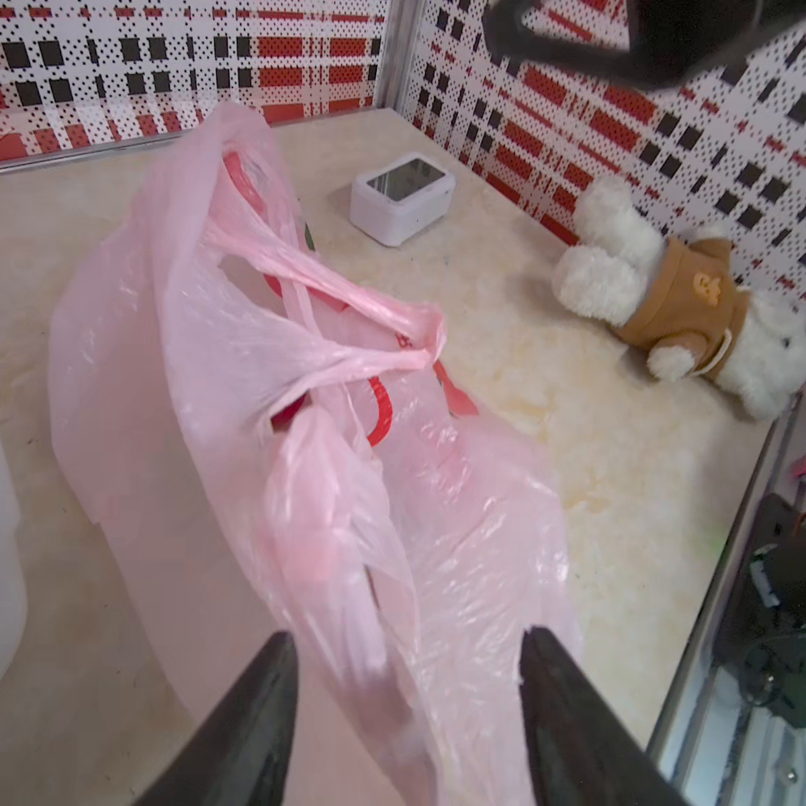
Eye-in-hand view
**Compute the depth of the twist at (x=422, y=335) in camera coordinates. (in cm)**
22.7 cm

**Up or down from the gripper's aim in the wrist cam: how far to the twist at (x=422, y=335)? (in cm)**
Up 1.2 cm

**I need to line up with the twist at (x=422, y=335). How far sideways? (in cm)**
Right 0.9 cm

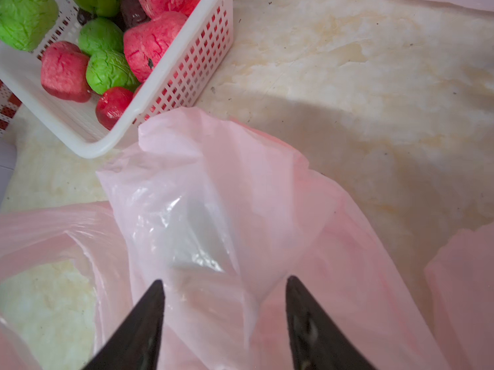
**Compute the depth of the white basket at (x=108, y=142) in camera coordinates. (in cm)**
20.0 cm

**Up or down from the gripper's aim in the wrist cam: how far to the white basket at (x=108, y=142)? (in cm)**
Up 2.0 cm

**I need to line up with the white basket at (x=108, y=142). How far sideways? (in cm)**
Left 10.1 cm

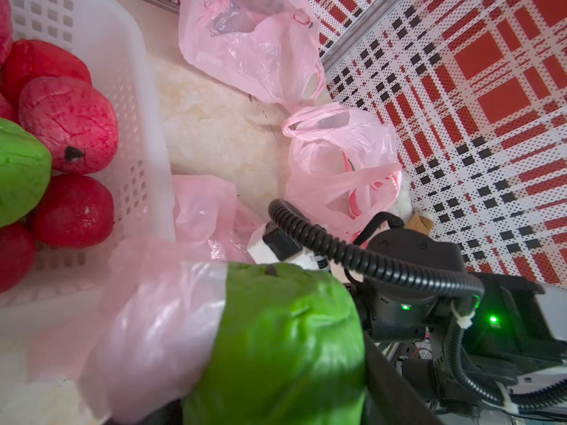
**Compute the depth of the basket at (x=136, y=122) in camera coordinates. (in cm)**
21.4 cm

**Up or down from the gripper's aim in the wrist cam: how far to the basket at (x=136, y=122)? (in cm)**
Up 5.8 cm

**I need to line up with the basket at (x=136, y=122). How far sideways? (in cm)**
Left 11.8 cm

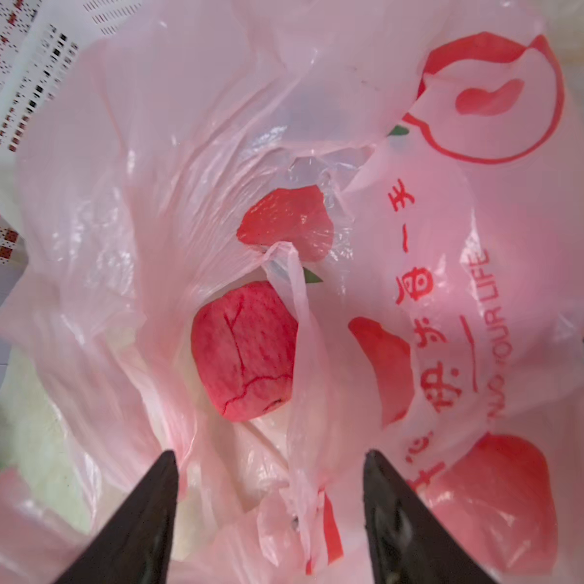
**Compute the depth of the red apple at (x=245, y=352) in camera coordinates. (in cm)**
17.9 cm

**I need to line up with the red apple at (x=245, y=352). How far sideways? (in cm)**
Left 1.0 cm

